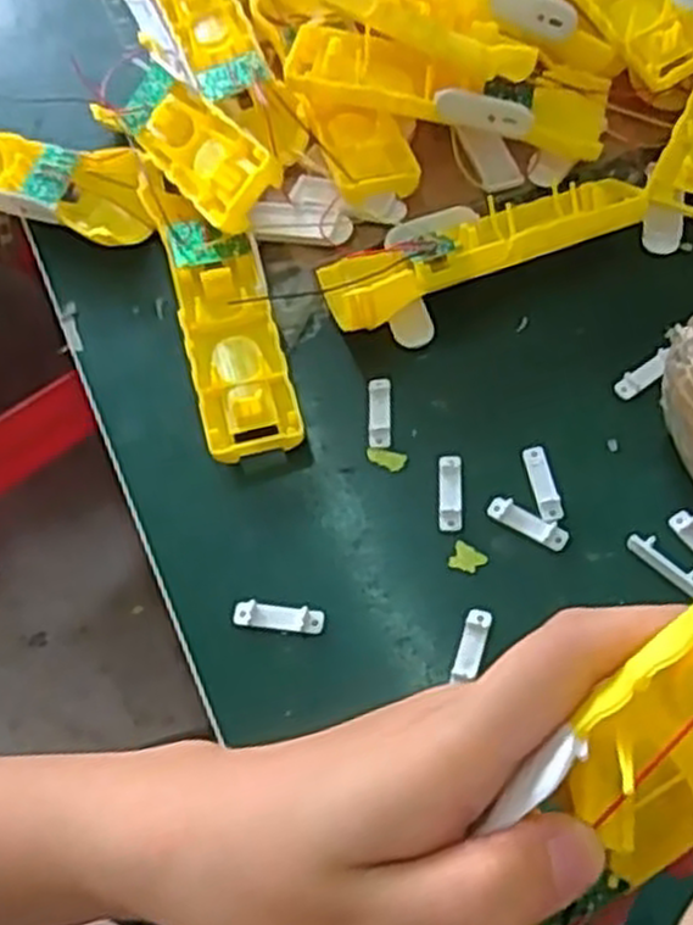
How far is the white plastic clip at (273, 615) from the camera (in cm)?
39.6
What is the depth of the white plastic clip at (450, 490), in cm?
42.3
